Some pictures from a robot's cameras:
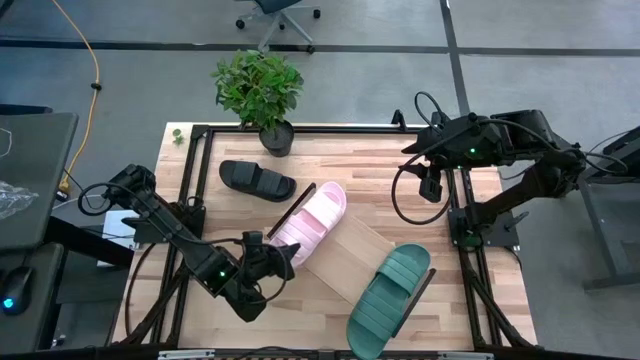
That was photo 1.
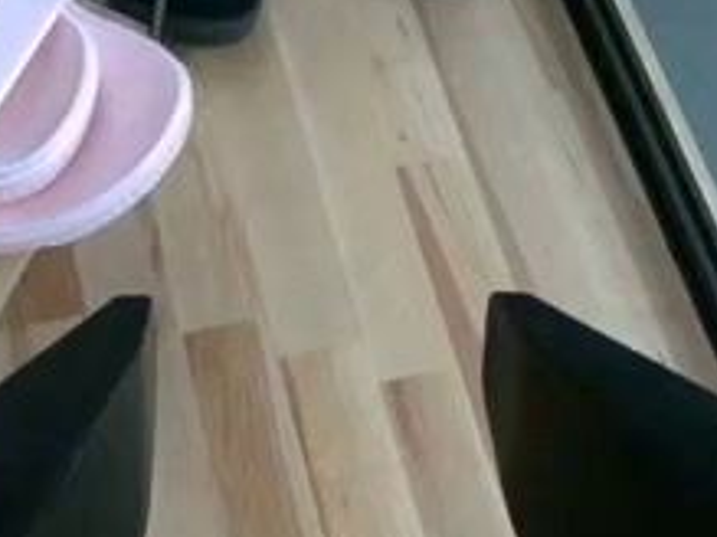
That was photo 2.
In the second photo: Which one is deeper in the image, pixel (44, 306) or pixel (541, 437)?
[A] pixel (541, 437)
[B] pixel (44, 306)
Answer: [B]
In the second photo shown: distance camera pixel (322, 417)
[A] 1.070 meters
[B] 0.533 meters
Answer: [B]
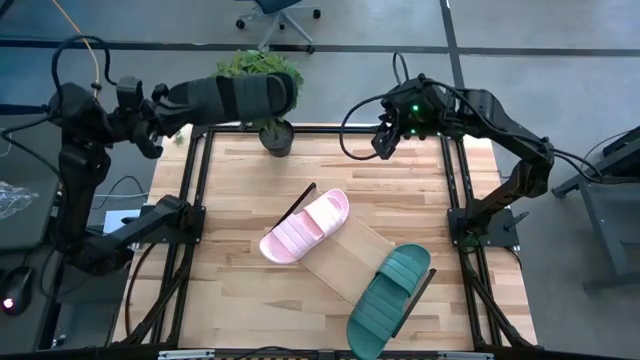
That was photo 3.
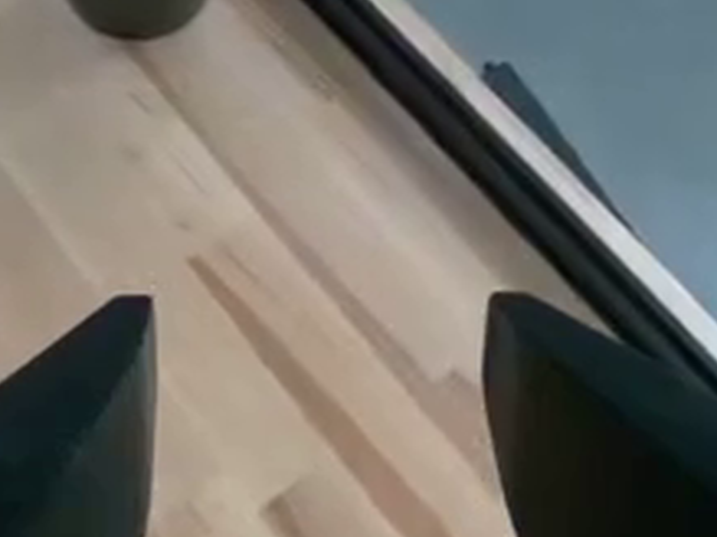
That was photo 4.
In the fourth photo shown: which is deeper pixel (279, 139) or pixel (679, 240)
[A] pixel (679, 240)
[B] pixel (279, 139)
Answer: [A]
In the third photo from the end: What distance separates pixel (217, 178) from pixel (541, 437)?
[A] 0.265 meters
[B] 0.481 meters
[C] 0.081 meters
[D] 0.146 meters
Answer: [B]
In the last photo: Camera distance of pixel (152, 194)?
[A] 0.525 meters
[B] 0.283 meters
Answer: [A]
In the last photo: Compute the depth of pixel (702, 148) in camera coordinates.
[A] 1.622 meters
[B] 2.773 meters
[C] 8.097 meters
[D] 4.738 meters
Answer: [A]
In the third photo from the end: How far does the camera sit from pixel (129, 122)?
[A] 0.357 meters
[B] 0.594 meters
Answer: [A]
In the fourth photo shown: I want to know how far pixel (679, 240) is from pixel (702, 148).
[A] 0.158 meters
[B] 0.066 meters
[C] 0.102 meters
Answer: [A]
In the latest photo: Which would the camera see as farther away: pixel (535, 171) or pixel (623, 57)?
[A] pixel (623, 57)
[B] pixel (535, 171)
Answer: [A]
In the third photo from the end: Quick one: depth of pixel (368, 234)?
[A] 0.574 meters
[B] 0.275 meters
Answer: [A]
